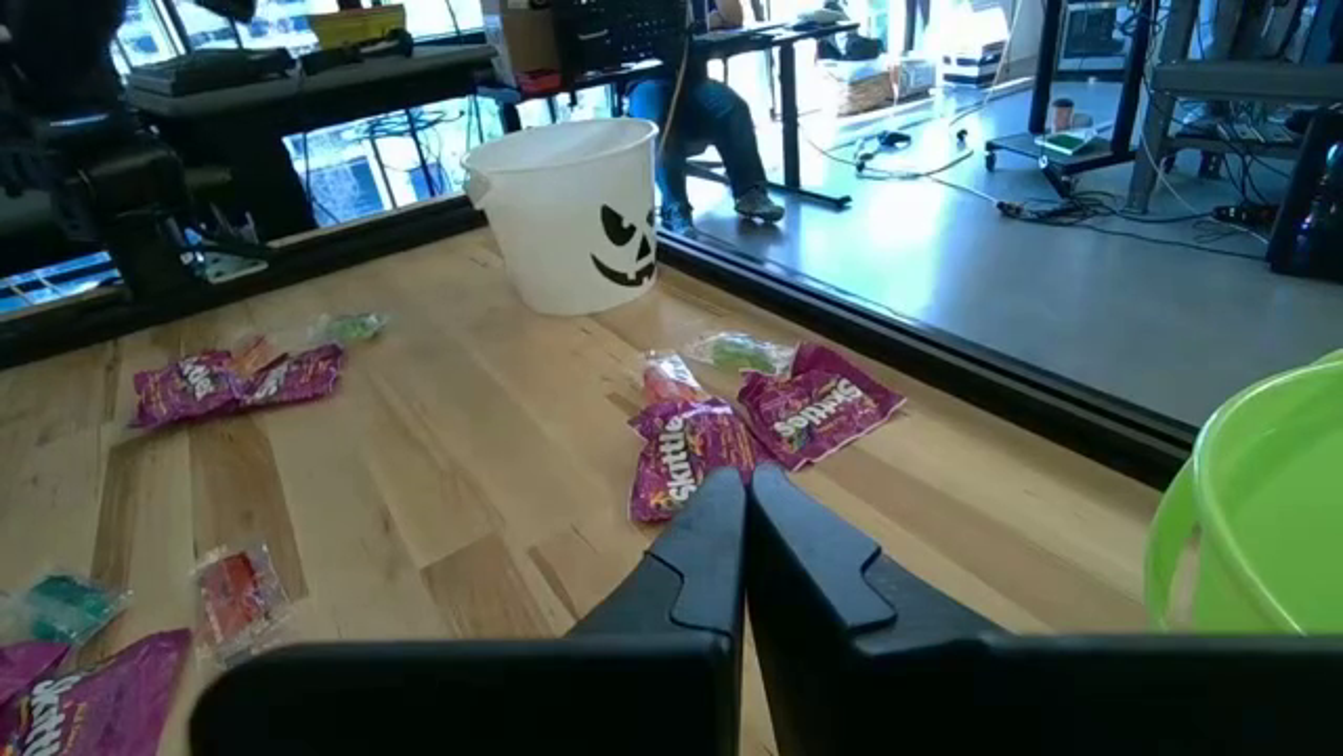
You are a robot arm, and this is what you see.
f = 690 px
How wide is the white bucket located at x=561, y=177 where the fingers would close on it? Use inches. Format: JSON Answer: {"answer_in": 4.6}
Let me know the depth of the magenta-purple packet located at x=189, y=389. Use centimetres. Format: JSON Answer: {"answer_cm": 46.2}
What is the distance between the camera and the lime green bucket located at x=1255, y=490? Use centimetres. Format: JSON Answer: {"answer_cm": 16.6}
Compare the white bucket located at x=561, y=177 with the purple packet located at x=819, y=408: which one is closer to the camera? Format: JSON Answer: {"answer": "purple packet"}
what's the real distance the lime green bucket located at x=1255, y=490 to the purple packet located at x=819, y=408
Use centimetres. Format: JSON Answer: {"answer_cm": 20.9}
